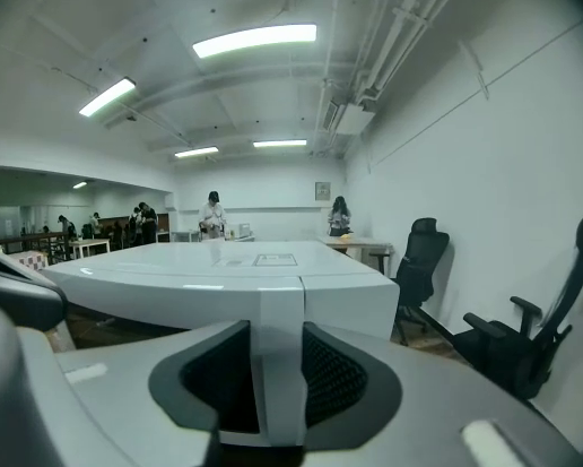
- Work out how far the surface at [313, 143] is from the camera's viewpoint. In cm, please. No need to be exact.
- 385 centimetres
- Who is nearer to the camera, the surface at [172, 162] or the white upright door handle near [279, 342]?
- the white upright door handle near [279, 342]
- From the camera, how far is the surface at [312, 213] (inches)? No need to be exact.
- 195 inches
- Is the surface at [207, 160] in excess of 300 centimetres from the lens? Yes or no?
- yes
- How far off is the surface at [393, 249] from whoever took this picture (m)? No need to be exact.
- 2.39 metres
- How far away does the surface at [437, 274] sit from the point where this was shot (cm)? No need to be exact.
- 146 centimetres
